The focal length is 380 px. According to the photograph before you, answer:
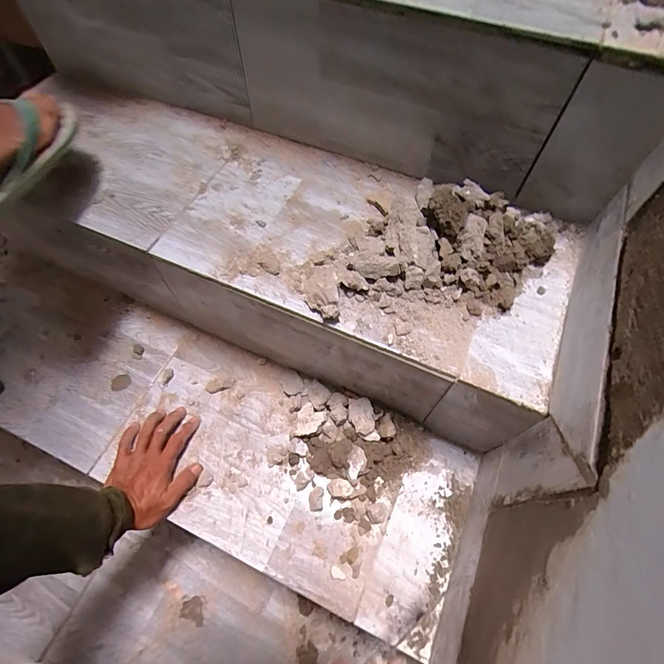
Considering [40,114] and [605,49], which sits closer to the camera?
[605,49]

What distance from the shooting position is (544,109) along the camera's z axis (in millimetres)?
408

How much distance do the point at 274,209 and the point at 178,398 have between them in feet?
1.049

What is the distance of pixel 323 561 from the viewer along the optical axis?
0.478 m

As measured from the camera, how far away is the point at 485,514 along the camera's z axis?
446 millimetres

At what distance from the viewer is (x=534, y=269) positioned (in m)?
0.462

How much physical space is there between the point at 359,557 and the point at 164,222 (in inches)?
19.78

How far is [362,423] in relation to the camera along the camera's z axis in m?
0.530

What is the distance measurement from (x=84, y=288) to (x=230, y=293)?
37.6 cm

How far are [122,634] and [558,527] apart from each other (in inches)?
26.70

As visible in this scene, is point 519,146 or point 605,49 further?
point 519,146

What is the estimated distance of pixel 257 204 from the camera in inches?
20.71

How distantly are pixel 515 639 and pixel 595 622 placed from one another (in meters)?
0.098

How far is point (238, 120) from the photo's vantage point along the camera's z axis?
1.971ft

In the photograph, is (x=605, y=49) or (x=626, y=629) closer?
(x=626, y=629)

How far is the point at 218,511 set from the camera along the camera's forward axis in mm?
507

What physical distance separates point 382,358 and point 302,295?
119 millimetres

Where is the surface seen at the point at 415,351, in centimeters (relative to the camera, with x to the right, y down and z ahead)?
(9.2, 2.1, 41.4)

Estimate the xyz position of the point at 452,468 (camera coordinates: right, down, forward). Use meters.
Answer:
(0.170, 0.192, 0.533)

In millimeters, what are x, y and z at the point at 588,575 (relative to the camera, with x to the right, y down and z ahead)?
(159, 151, 234)

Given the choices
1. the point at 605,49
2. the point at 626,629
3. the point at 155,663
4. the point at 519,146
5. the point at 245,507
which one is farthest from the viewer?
the point at 155,663

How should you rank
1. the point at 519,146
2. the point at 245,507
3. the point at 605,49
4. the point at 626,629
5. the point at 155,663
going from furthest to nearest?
the point at 155,663 → the point at 245,507 → the point at 519,146 → the point at 605,49 → the point at 626,629

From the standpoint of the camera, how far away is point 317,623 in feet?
1.963
